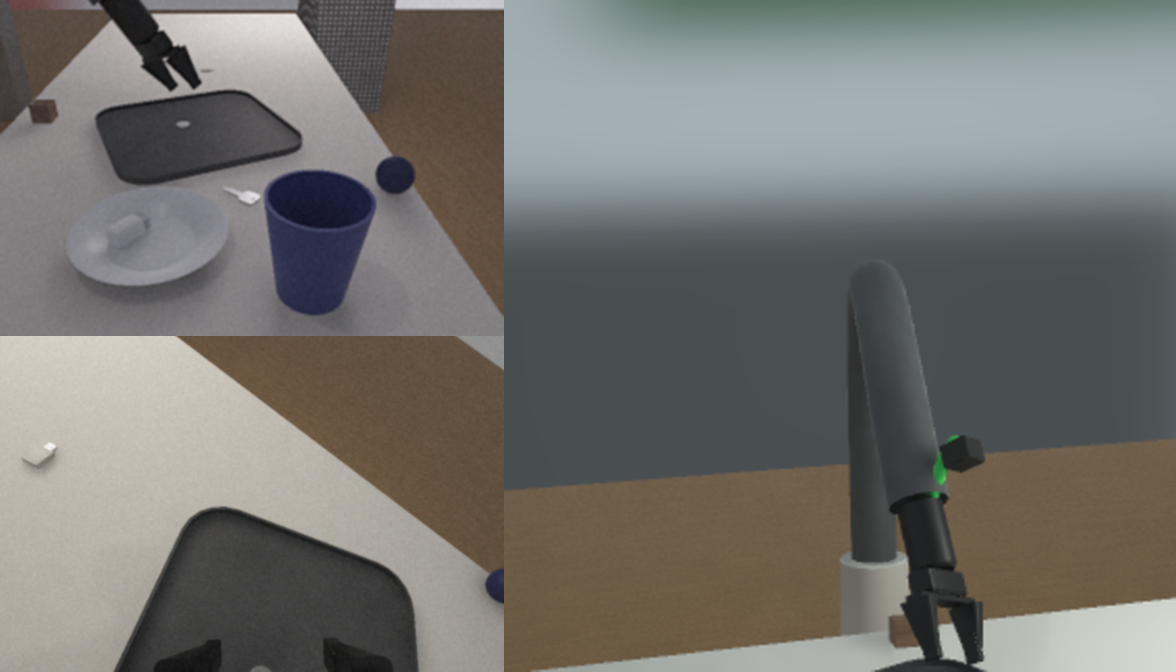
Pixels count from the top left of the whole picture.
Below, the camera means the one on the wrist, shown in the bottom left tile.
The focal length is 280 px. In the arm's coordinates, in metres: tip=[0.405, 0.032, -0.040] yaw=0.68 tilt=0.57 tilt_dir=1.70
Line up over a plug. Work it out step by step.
Plug: pixel (39, 455)
Where the gripper would land: (250, 661)
Offset right in the picture ≈ -0.187 m
Offset up in the picture ≈ 0.155 m
Picture right, in the arm's axes = (cos(yaw), sin(yaw)) = (cos(0.68), sin(0.68)) = (0.778, 0.629)
Picture up, in the arm's axes = (-sin(yaw), cos(yaw)) = (-0.629, 0.778)
Move = offset right · picture right + offset up · picture up = -0.187 · (0.778, 0.629) + 0.155 · (-0.629, 0.778) = (-0.243, 0.003) m
Target = tip + move = (0.405, 0.032) + (-0.243, 0.003) = (0.162, 0.035) m
Length of the move = √((-0.243)² + 0.003²) = 0.243 m
Already lined up (within 0.02 m)? 0.243 ≥ 0.02, so no
